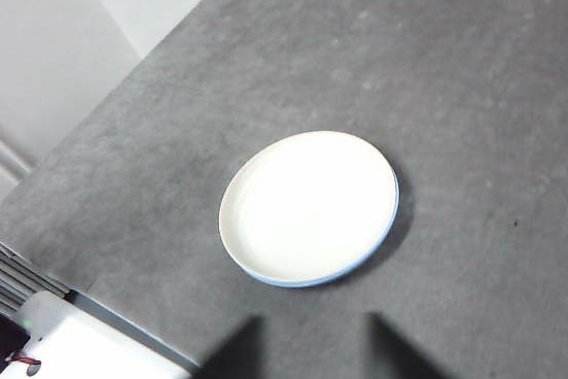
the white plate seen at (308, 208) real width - 0.201 meters
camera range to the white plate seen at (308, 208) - 0.533 meters
